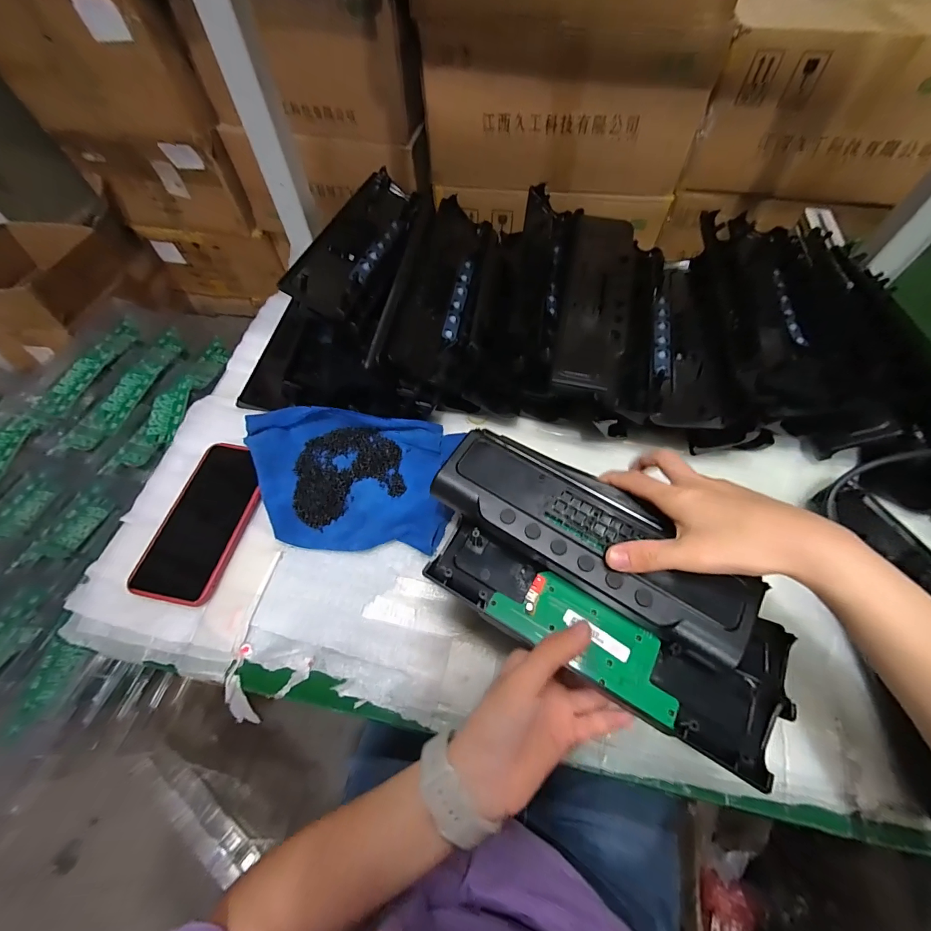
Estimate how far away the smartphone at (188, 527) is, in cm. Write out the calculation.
Opposite edges: (246, 448), (153, 599)
Actual size parallel to the image plane ≈ 17.7 cm
Size in the image = √((246 − 153)² + (599 − 448)²) = 177 px
Focal length ≈ 400 px
Depth = focal length × actual size / size in the image = 400 × 17.7 / 177 = 40.0 cm
